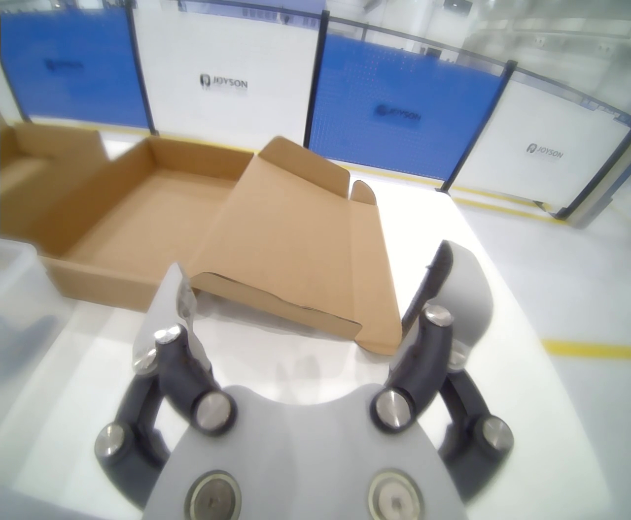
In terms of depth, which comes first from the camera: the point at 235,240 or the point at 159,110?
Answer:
point at 235,240
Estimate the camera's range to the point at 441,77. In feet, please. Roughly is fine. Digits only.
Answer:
6
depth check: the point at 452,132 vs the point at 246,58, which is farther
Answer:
point at 452,132
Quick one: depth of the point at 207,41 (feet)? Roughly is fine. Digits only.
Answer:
6
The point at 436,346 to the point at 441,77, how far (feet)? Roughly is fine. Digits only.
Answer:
8
